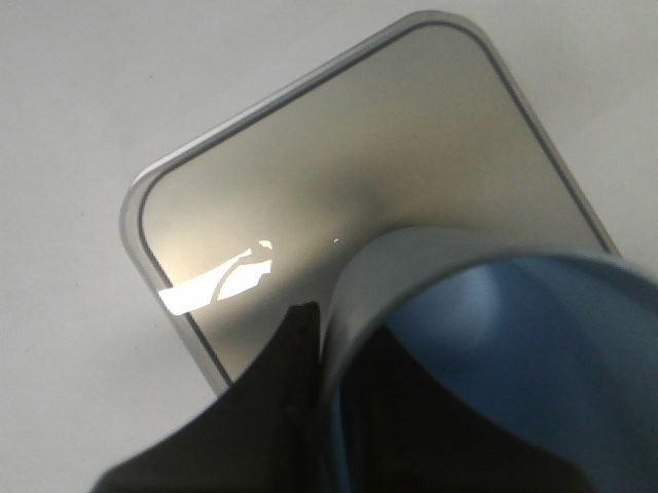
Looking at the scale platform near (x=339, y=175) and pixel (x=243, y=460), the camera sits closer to pixel (x=243, y=460).
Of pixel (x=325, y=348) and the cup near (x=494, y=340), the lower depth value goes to pixel (x=325, y=348).
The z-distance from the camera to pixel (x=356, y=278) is 18 centimetres.
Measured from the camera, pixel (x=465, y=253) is 18 centimetres away.
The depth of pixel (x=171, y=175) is 17 centimetres.
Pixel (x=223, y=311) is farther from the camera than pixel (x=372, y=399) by 10 centimetres.
